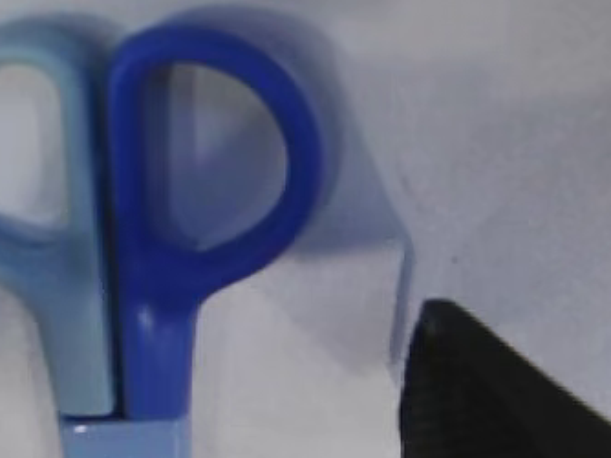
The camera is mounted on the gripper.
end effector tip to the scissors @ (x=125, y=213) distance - 2.1 centimeters
